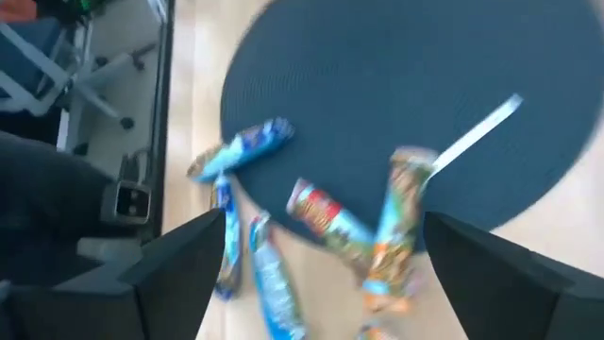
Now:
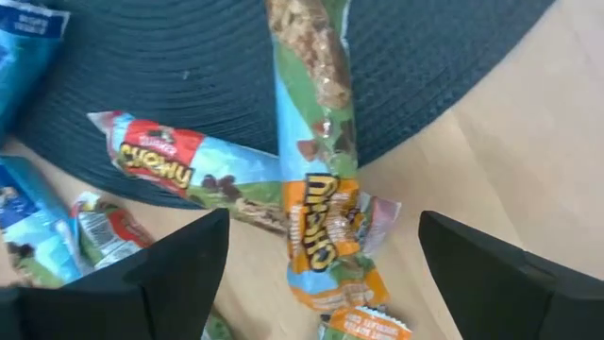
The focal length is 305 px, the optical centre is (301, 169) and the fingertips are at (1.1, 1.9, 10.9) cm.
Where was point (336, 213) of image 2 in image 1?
[396, 264]
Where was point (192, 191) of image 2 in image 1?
[324, 234]
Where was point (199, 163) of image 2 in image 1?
[336, 220]
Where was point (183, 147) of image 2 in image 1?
[331, 211]
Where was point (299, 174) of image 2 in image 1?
[385, 240]
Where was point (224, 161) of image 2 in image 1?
[348, 223]
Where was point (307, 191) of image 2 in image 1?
[387, 248]
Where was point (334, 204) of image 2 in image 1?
[396, 258]
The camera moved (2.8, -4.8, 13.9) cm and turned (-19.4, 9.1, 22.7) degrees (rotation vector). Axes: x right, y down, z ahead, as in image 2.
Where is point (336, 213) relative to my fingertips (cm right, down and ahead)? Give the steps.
Match in image 1: (396, 264)
Lens distortion: small
Corrected for the turn = (396, 264) rotated by (19.4, -9.1, -22.7) degrees = (351, 127)
Shift in y = 127 - 213 = -86 px
Pixels from centre = 127 - 169 = -42 px
Depth = (focal length * move down - pixels from centre * move ahead) / shift = (305 * (-4.8) - (-42) * 13.9) / (-86) = (-1464 - (-583.8)) / (-86) = -880.2 / (-86) = 10.2 cm
Right of the camera = (x - centre x) * depth / focal length = (336 - 301) * 10.2 / 305 = 1.2 cm
Down from the camera = (y - centre y) * depth / focal length = (213 - 169) * 10.2 / 305 = 1.5 cm
Offset = (right, down, depth) - fingertips = (1.2, 1.5, 10.2) - (1.1, 1.9, 10.9) = (0.1, -0.4, -0.7) cm
Would closing now pinch that exact spot? yes
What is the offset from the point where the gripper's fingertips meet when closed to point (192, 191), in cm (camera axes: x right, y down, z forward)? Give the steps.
Match in image 1: (324, 234)
Lens distortion: small
Corrected for the turn = (324, 234) rotated by (19.4, -9.1, -22.7) degrees = (279, 128)
Shift in x = 279 - 192 = 87 px
Pixels from centre = 279 - 301 = -22 px
Depth = (focal length * move right - pixels from centre * move ahead) / shift = (305 * 2.8 - (-22) * 13.9) / 87 = (854 - (-305.8)) / 87 = 1159.8 / 87 = 13.3 cm
Right of the camera = (x - centre x) * depth / focal length = (192 - 301) * 13.3 / 305 = -4.8 cm
Down from the camera = (y - centre y) * depth / focal length = (191 - 169) * 13.3 / 305 = 1.0 cm
Offset = (right, down, depth) - fingertips = (-4.8, 1.0, 13.3) - (1.1, 1.9, 10.9) = (-5.9, -0.9, 2.4) cm
Would closing now pinch that exact spot? no
